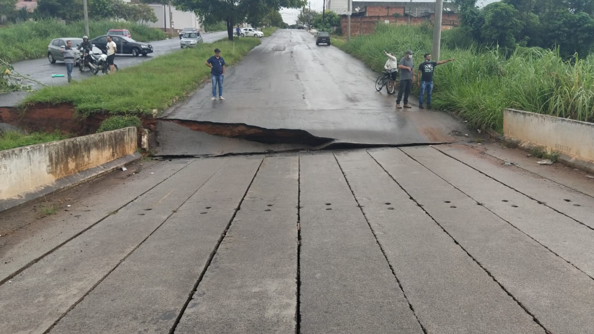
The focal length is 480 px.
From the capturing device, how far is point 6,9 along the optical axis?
6021 cm

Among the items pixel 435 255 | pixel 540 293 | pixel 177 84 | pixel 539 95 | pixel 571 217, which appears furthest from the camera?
pixel 177 84

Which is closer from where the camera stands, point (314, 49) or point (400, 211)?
point (400, 211)

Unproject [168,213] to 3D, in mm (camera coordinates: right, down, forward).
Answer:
(-1720, 624, 6492)

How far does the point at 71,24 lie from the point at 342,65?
1152 inches

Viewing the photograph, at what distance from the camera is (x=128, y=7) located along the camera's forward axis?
70.1 metres

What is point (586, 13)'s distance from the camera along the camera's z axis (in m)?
30.7

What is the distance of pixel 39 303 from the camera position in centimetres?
390

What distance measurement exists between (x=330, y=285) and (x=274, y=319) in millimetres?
717

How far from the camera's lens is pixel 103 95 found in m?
13.1

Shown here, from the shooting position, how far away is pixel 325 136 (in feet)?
37.9

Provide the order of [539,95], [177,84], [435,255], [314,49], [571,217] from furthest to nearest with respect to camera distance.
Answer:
1. [314,49]
2. [177,84]
3. [539,95]
4. [571,217]
5. [435,255]

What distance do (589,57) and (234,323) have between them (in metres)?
12.7

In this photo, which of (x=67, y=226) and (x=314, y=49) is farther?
(x=314, y=49)

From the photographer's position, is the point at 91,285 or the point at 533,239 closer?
the point at 91,285

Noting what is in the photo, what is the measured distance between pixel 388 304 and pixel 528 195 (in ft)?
13.7

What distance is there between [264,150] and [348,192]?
4.30 m

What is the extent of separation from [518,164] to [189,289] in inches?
288

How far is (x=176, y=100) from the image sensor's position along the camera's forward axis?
1463 centimetres

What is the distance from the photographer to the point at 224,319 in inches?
139

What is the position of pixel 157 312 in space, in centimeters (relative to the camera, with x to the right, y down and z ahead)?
(-105, 109, 367)

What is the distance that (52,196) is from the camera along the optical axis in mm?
7542

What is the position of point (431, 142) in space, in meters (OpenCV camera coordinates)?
(3.23, -0.60, 11.59)
